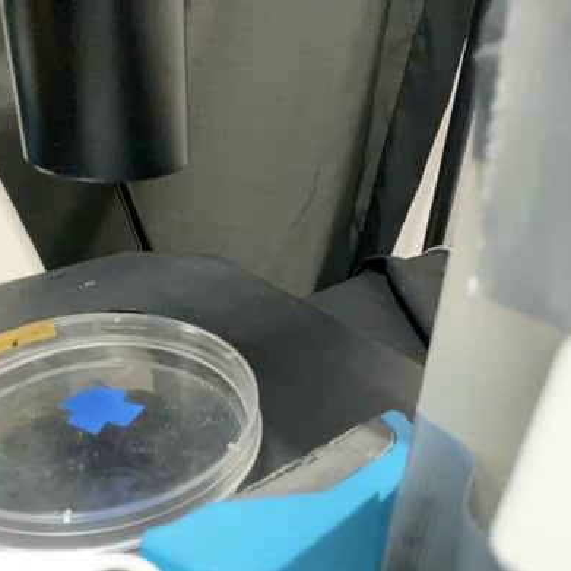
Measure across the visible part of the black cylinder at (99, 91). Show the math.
Real span ≈ 4.4 cm
Endpoints: (13, 93), (185, 91)
Apparent span = √((185 - 13)² + (93 - 91)²) = 172 px
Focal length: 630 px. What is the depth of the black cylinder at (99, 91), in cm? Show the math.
Depth = focal length · real span / apparent span = 630 · 4.4 / 172 = 16.1 cm
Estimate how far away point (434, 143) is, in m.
1.062
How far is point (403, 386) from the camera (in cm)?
24.0
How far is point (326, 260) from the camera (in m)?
1.146
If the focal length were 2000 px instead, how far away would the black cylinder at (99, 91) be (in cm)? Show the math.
Depth = focal length · real span / apparent span = 2000 · 4.4 / 172 = 51.2 cm
